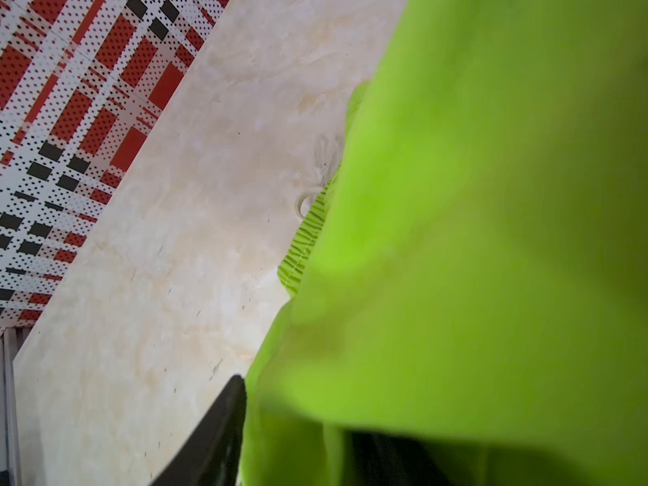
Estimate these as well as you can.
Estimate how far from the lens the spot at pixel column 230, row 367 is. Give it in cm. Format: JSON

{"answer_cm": 19.7}

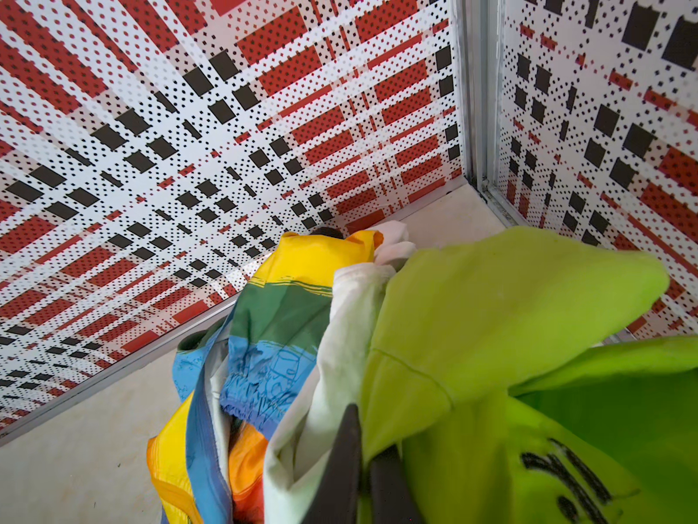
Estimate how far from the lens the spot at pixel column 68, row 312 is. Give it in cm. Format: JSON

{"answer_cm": 47.9}

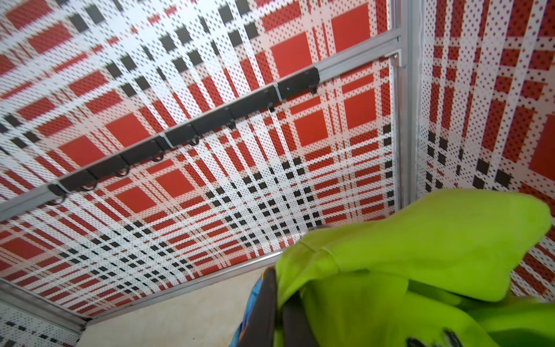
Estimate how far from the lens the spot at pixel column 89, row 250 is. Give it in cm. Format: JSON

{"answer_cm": 57.4}

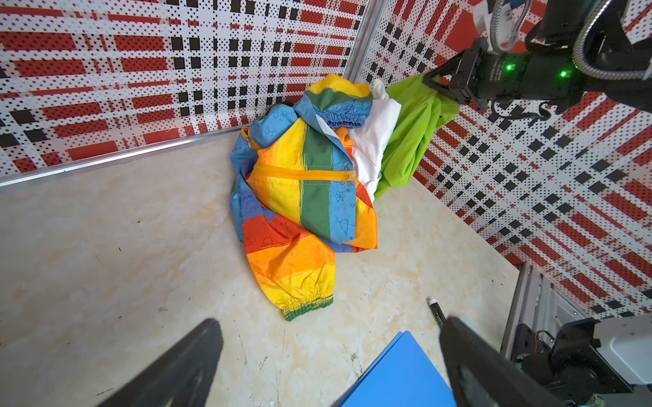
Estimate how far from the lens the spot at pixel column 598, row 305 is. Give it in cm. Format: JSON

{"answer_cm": 56.4}

